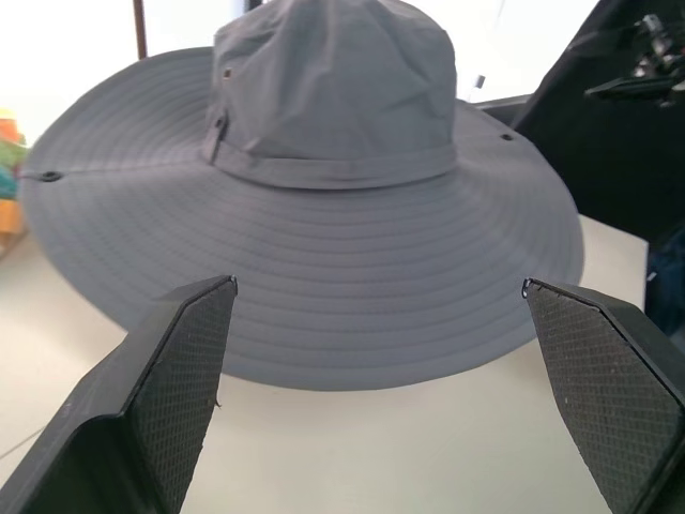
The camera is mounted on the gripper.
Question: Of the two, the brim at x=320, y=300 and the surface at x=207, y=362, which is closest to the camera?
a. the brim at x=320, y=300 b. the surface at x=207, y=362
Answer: b. the surface at x=207, y=362

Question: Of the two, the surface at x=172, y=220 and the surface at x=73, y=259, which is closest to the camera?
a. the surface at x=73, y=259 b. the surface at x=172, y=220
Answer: a. the surface at x=73, y=259

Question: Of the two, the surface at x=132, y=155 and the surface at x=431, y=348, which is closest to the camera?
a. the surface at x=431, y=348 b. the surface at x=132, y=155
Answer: a. the surface at x=431, y=348

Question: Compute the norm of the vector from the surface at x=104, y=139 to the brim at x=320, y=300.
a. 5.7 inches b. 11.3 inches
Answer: a. 5.7 inches

